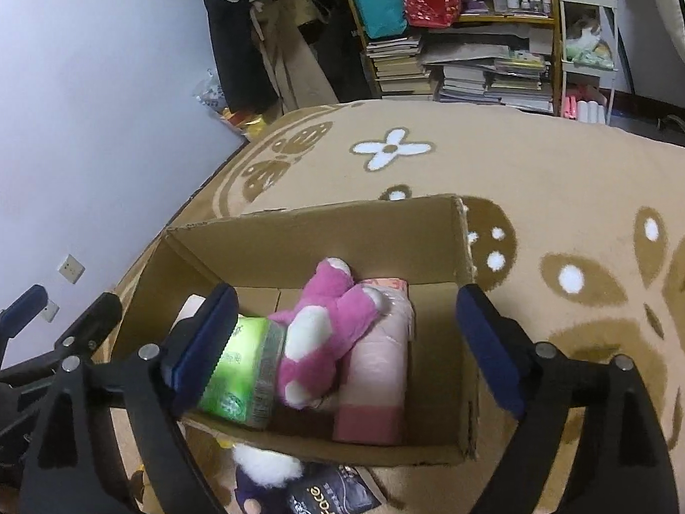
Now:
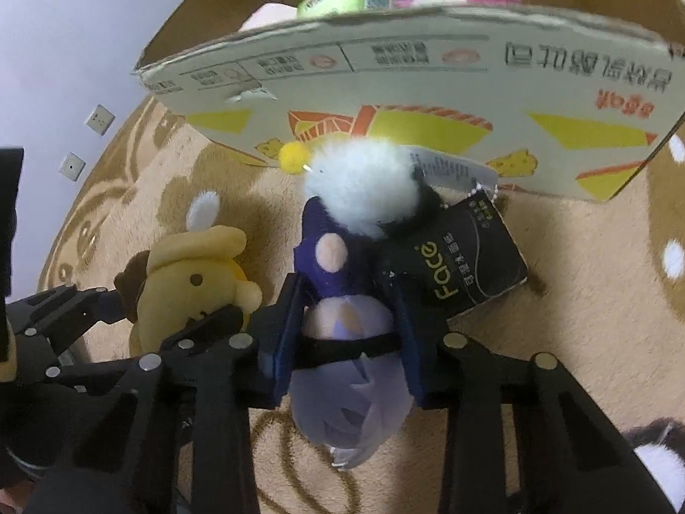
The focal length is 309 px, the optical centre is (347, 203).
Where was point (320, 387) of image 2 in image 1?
out of view
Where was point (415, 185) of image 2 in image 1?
[299, 462]
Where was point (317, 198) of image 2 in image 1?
[243, 466]
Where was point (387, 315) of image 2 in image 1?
out of view
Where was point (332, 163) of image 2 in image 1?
[248, 451]
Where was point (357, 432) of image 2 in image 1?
out of view
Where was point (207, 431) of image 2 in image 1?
on the gripper
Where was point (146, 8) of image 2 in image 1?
[110, 166]
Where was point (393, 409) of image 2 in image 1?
out of view
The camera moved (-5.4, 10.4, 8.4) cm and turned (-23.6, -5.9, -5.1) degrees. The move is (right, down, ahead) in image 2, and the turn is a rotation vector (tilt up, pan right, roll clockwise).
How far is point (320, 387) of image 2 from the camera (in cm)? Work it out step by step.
Same point in image 1: out of view, so can't triangulate
Depth ≈ 8.2 cm
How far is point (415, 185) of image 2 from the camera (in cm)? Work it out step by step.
Same point in image 1: (299, 462)
Lens distortion: too large to triangulate
Depth ≈ 12.6 cm
